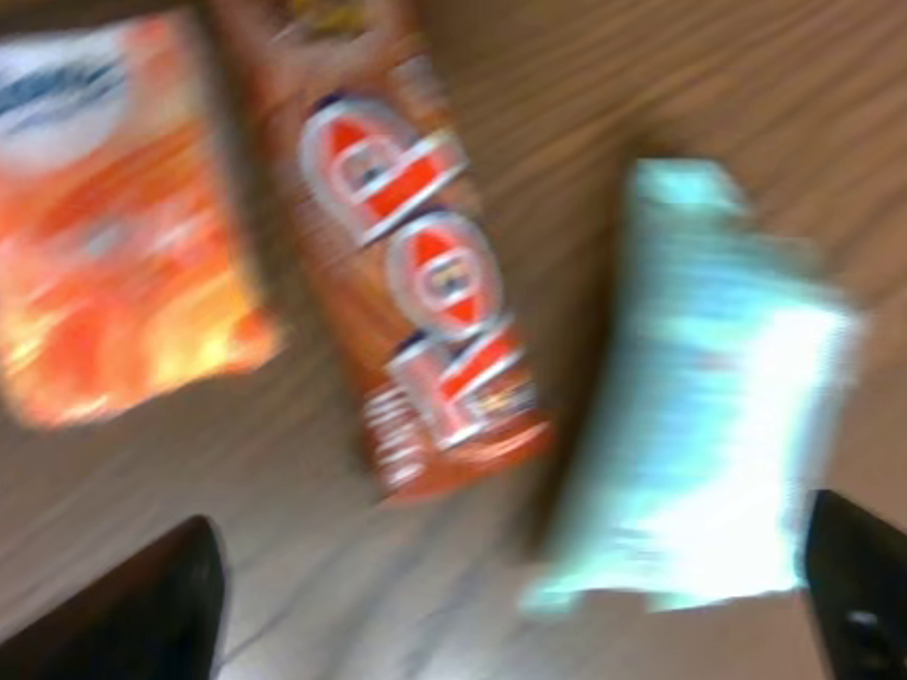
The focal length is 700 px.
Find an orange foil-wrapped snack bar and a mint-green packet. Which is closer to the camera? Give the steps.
Orange foil-wrapped snack bar: at (56, 129), depth ≈ 13.4 cm
Mint-green packet: at (683, 510), depth ≈ 18.9 cm
Comparison: 13.4 < 18.9
Answer: orange foil-wrapped snack bar
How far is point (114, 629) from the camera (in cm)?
7.0
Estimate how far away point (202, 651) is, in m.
0.089
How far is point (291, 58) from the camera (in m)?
0.156
